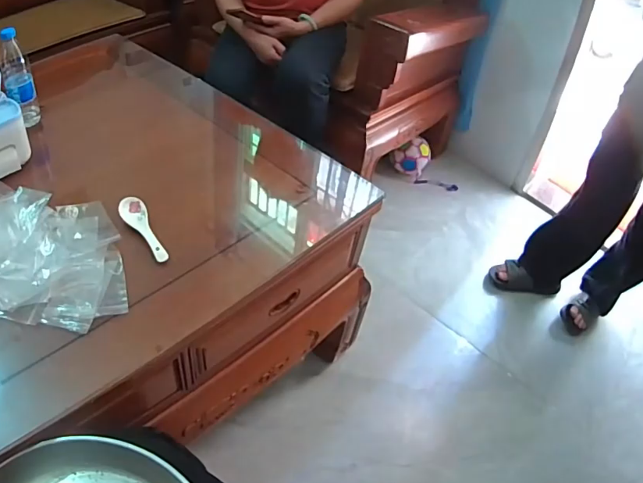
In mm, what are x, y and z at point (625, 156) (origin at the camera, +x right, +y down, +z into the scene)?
(888, -223, 1165)

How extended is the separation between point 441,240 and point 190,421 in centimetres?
110.7

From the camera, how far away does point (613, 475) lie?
1.059m

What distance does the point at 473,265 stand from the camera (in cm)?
156.0

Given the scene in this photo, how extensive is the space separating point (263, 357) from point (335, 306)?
0.199m

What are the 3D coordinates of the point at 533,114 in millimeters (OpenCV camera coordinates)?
(827, -466, 1663)

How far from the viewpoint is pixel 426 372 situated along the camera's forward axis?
4.079 feet

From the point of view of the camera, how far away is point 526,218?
1.762 meters

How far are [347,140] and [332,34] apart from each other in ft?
1.194

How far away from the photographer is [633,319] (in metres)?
1.513

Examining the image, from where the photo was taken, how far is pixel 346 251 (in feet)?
2.933

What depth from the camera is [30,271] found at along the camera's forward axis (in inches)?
23.45

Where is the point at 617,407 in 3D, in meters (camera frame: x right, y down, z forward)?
(0.932, 0.520, 1.215)

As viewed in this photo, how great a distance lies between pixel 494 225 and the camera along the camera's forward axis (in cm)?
170.9

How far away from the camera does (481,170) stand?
6.477ft
